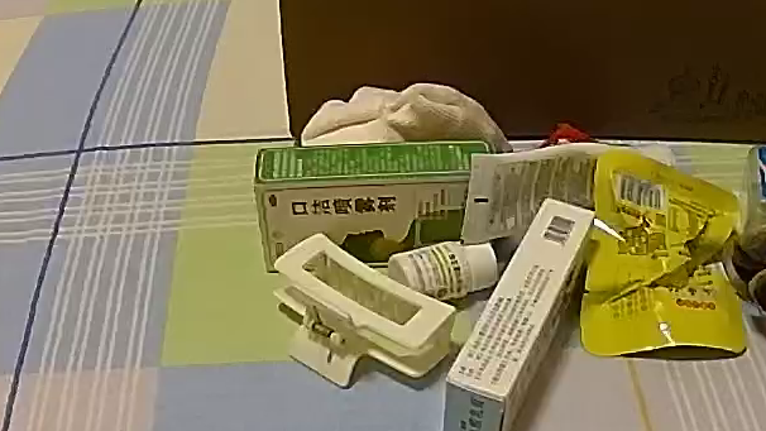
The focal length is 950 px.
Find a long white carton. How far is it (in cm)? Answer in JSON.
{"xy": [518, 330], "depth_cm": 39.4}
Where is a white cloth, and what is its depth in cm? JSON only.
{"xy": [405, 115], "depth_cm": 46.0}
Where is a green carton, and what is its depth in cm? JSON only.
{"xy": [360, 210], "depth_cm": 44.1}
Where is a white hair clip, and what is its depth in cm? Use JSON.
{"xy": [360, 311], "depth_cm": 41.1}
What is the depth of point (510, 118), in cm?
53.3
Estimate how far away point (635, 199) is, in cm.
47.1
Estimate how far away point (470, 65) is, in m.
0.503
